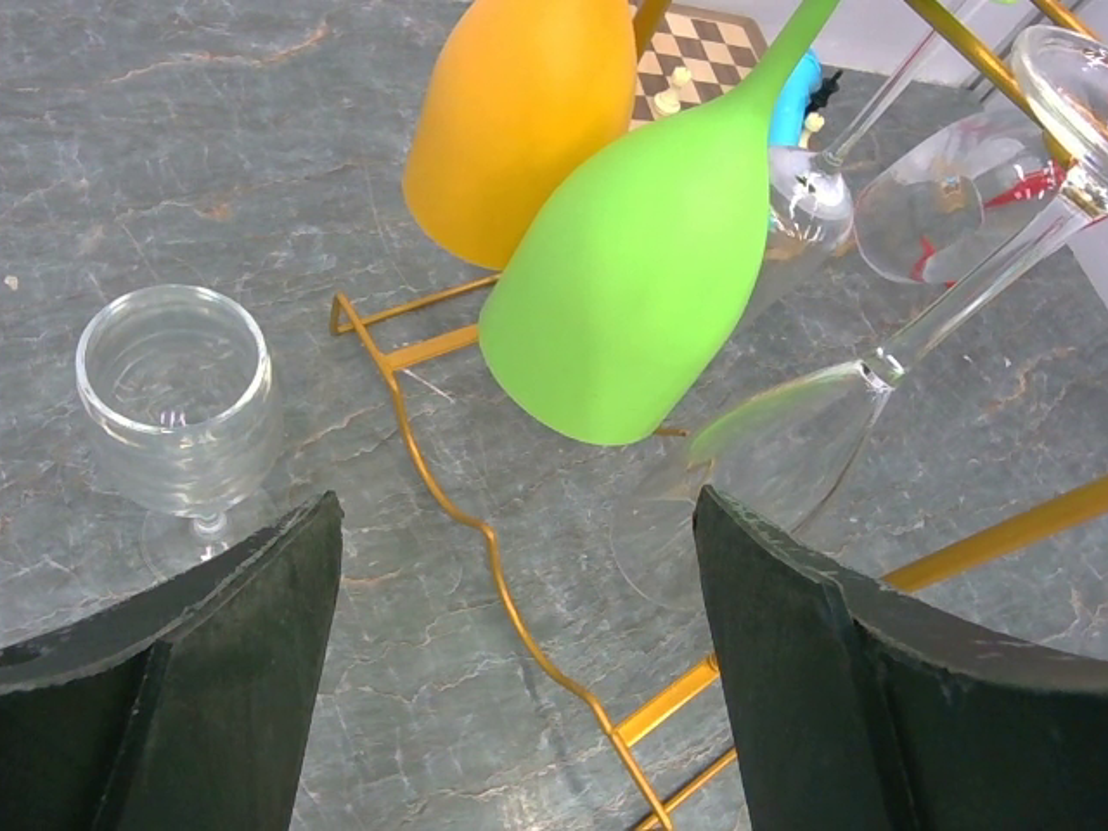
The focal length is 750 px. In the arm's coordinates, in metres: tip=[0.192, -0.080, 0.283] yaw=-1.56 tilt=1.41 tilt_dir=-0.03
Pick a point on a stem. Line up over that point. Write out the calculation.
Stem: at (1081, 203)
Spot straight below the gripper: (365, 717)
Gap right in the image ≈ 0.102 m
Gap up in the image ≈ 0.056 m
Image right, in the arm's axes = (cos(yaw), sin(yaw)) = (cos(-1.56), sin(-1.56)) = (0.011, -1.000)
Image up, in the arm's axes = (-sin(yaw), cos(yaw)) = (1.000, 0.011)
Move = gap right × image right + gap up × image up = 0.102 × (0.011, -1.000) + 0.056 × (1.000, 0.011) = (0.057, -0.101) m
New position = tip + move = (0.192, -0.080) + (0.057, -0.101) = (0.249, -0.181) m
Length of the move = √(0.057² + (-0.101)²) = 0.116 m
Lined up before moving (within 0.02 m)? 0.116 ≥ 0.02, so no
